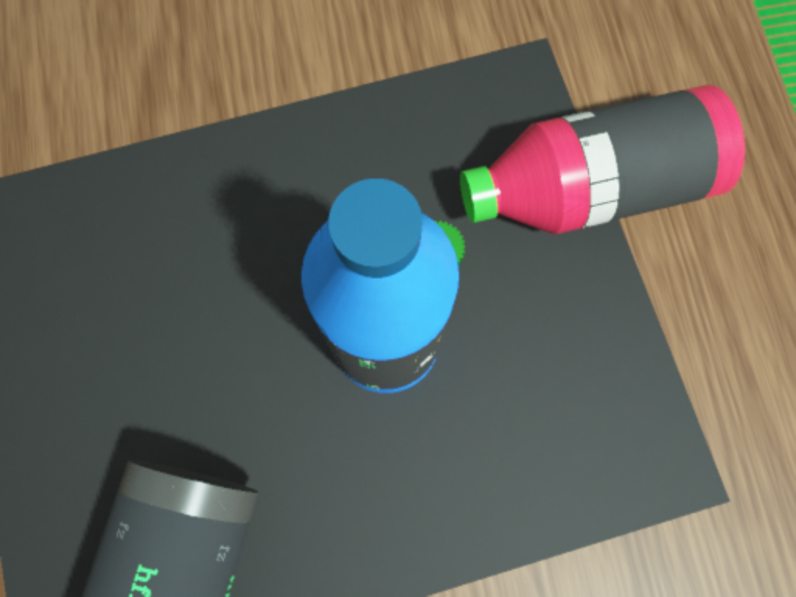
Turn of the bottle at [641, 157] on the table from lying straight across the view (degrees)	14
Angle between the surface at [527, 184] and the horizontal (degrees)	39
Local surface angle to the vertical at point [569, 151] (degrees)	90
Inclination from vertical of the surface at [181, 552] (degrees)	67
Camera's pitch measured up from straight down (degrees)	15
